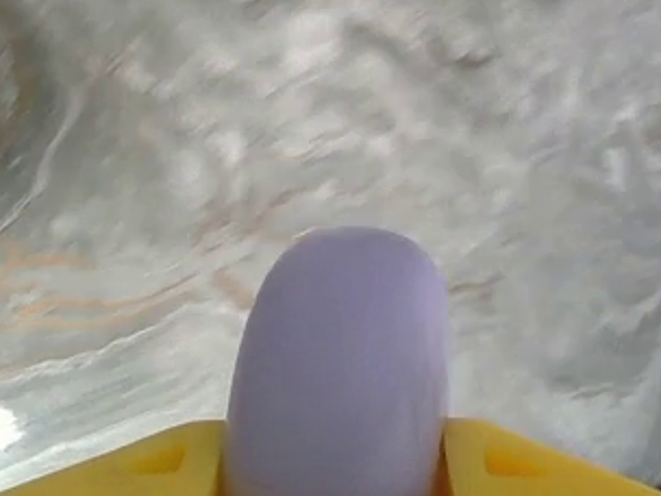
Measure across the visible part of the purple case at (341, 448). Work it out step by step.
Real size ~ 2.0 cm
Edges: (227, 444), (440, 453)
Size in the image = sqrt((440 - 227)**2 + (453 - 444)**2) = 213 px
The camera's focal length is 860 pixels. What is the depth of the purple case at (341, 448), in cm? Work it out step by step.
Distance = focal length * real size / size in the image = 860 * 2.0 / 213 = 8.1 cm
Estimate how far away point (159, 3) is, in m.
0.167
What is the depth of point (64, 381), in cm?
15.4
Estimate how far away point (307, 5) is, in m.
0.204
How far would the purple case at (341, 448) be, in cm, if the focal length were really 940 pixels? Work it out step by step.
Distance = focal length * real size / size in the image = 940 * 2.0 / 213 = 8.8 cm
